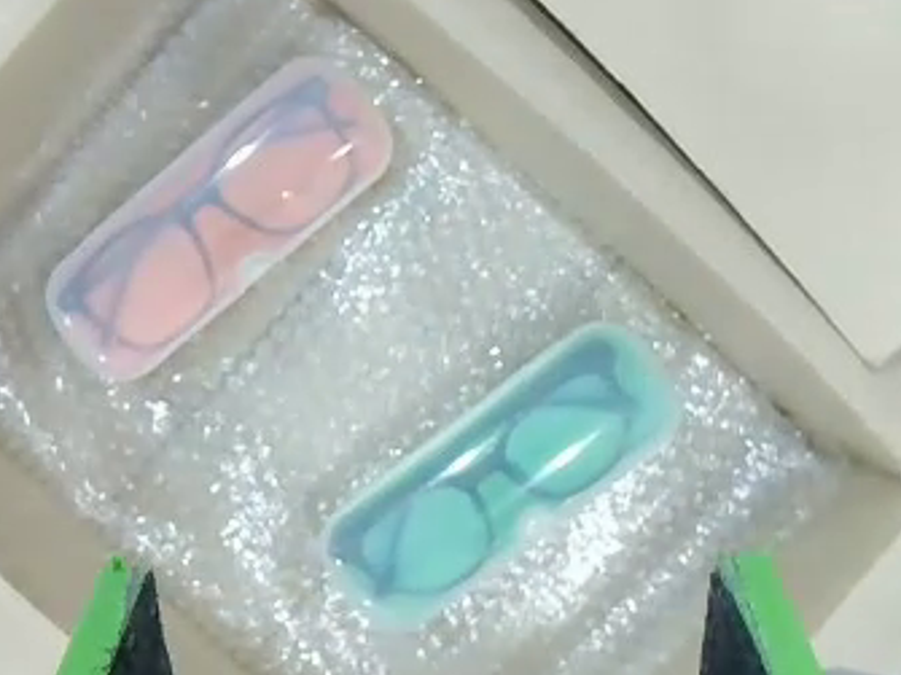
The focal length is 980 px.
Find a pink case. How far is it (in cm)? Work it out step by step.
Position in the image: (224, 213)
Edge pixels: (70, 345), (364, 93)
Apparent size = √((364 - 70)² + (345 - 93)²) = 387 px
Real size ≈ 17.4 cm
Distance = focal length · real size / apparent size = 980 · 17.4 / 387 = 44.1 cm
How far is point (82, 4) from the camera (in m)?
0.340
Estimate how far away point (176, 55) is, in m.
0.423
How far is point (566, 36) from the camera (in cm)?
35.0
